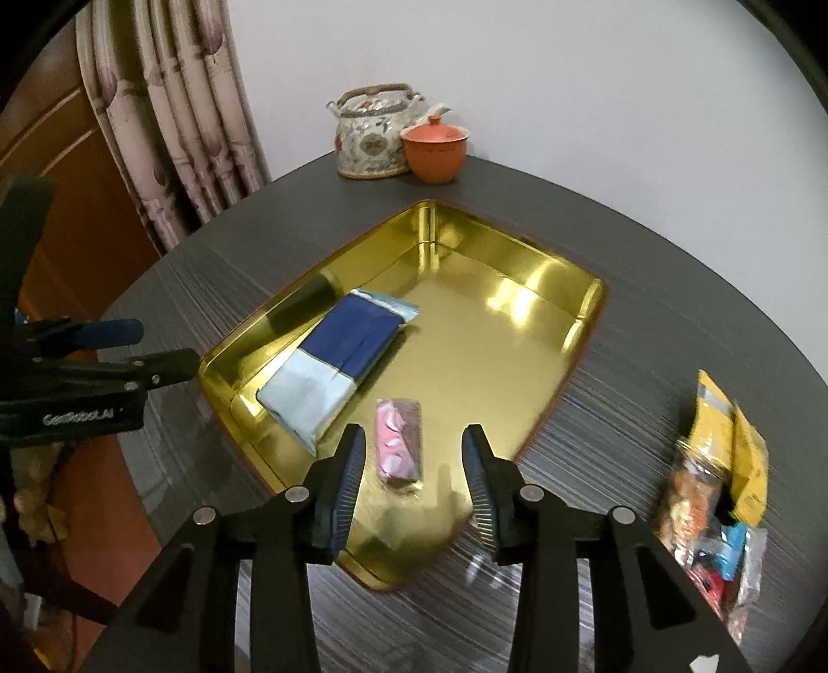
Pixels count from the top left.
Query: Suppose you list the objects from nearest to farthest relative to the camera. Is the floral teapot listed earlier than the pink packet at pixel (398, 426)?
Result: no
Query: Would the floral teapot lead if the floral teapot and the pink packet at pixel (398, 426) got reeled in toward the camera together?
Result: no
